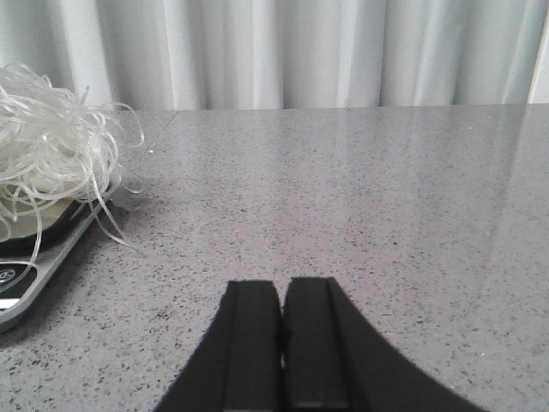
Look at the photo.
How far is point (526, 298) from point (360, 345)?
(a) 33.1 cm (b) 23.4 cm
b
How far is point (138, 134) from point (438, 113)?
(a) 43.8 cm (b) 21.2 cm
a
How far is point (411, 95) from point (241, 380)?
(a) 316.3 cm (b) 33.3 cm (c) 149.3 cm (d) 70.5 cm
d
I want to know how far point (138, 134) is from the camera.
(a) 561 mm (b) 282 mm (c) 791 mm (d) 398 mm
a
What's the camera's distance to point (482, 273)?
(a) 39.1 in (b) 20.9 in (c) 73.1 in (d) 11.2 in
d
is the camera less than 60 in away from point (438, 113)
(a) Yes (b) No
a
